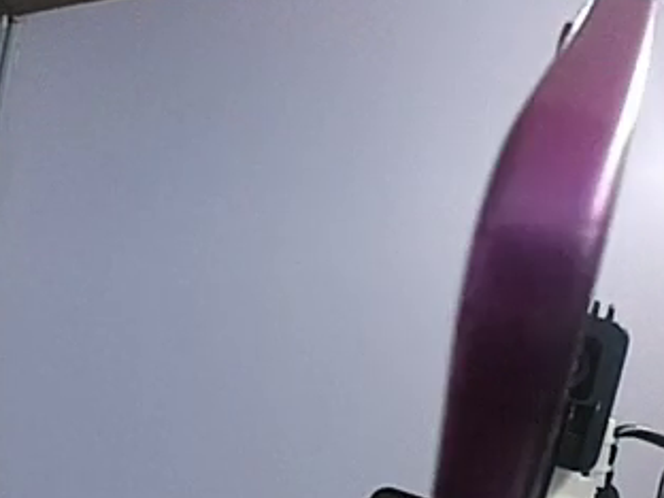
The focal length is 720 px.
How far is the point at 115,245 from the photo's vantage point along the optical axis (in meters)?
0.794

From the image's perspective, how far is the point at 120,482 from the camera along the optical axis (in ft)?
2.428

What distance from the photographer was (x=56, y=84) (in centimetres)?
86.4

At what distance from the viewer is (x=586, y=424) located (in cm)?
21.5

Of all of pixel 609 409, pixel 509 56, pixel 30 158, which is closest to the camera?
pixel 609 409

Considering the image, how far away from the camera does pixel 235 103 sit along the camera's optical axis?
30.97 inches

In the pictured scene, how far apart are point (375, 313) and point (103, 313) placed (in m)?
0.313

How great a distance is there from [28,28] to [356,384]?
25.62 inches

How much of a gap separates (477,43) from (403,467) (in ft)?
1.439

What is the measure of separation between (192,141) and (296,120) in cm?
12.2

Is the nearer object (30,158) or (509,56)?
(509,56)

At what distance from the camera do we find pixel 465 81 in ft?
2.369

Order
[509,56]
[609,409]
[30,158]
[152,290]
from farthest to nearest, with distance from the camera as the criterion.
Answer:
[30,158]
[152,290]
[509,56]
[609,409]

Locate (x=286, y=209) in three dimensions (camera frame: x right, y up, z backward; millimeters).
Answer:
(-47, 41, -746)

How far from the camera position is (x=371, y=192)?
0.725 meters

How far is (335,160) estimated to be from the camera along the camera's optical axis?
74.3cm

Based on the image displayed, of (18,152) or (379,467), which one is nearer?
(379,467)

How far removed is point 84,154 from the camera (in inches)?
32.68

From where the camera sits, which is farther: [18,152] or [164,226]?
[18,152]

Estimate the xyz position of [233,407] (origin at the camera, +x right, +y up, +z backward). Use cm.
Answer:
(-10.2, -16.1, -72.1)

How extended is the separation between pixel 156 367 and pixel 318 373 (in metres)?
0.183

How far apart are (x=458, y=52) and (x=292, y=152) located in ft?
0.668

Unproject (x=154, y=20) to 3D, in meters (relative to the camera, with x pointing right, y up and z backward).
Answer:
(-0.218, 0.283, -0.840)
